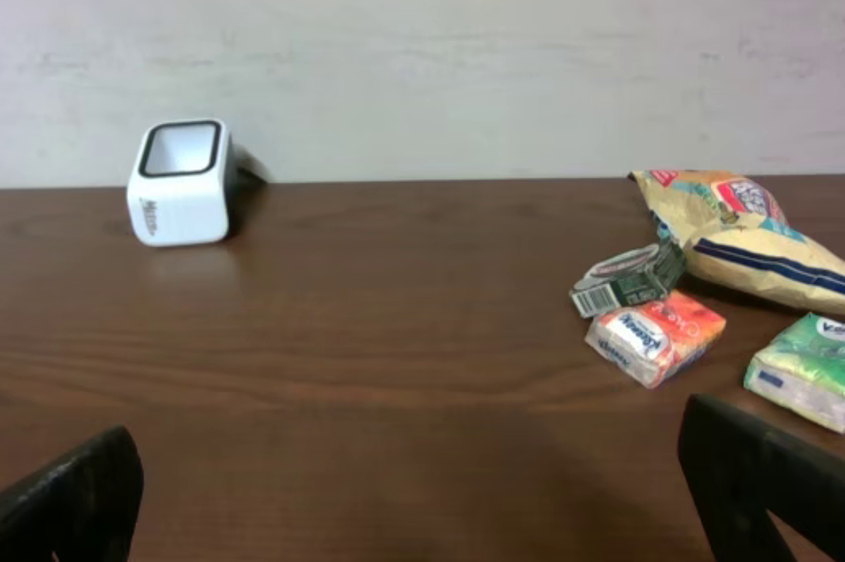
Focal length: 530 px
the packet at 652,338 side relative to gripper (left/right)	Right.
the packet at 652,338 depth	323 mm.
